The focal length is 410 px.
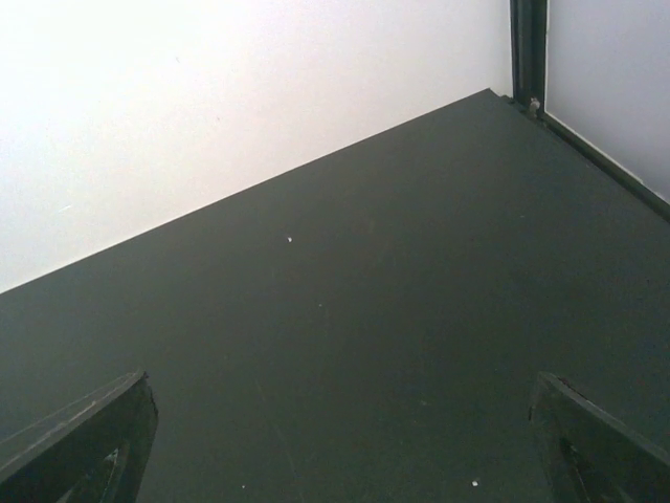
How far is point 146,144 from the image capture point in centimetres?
51.4

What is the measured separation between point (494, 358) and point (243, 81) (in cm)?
40.5

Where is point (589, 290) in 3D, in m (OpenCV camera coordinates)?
(0.199, 0.029, 0.311)

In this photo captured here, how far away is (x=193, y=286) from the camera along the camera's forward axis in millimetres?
477

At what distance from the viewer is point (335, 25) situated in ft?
1.52

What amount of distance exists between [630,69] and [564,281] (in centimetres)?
21.3

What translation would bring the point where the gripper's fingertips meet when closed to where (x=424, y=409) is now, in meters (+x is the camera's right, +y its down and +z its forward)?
(0.065, 0.080, 0.199)

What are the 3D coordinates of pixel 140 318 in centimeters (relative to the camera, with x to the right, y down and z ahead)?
(-22.0, 7.5, 47.1)

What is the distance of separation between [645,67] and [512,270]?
0.697 ft

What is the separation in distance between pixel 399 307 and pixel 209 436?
193 millimetres

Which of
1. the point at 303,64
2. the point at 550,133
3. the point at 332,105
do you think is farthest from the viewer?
the point at 332,105

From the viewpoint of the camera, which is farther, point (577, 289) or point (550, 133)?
point (550, 133)

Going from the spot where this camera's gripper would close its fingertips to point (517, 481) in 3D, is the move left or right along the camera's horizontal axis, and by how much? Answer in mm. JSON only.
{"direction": "right", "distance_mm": 111}

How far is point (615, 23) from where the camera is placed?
367mm

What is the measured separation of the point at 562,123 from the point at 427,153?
177 millimetres

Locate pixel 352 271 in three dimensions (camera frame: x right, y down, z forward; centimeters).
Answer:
(2.1, 1.9, 40.7)

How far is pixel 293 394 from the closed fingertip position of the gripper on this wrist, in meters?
0.26

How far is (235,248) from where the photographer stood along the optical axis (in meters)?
0.50

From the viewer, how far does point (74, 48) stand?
0.43 m

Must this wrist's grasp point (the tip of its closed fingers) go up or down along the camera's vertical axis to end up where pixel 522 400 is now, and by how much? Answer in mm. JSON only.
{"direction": "down", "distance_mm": 67}

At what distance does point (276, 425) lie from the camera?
32.5 centimetres

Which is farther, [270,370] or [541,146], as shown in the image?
[541,146]

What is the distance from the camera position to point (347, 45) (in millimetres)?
479

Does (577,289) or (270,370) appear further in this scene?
(270,370)

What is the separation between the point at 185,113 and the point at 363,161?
22.8cm

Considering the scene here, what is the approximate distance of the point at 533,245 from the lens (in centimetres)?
35.6

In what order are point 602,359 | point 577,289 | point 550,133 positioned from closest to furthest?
point 602,359 → point 577,289 → point 550,133
